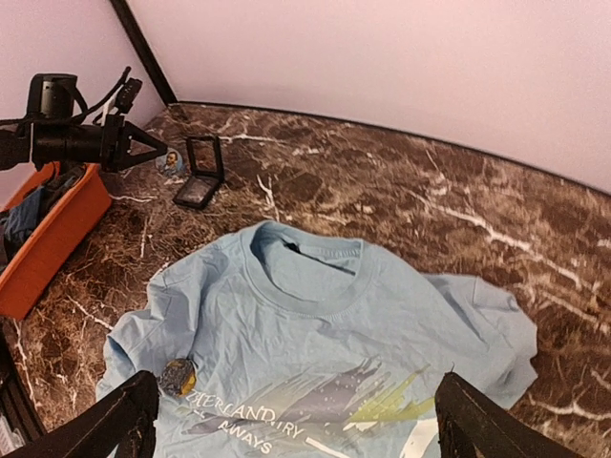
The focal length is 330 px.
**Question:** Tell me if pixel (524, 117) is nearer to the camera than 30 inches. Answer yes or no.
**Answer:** Yes

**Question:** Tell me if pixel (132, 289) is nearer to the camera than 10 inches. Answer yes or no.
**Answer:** No

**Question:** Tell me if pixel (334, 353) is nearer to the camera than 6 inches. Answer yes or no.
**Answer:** No

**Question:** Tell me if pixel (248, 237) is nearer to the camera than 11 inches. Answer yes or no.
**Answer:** No

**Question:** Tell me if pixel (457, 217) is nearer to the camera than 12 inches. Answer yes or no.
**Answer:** No

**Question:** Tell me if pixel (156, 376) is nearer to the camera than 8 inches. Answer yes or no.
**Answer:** No

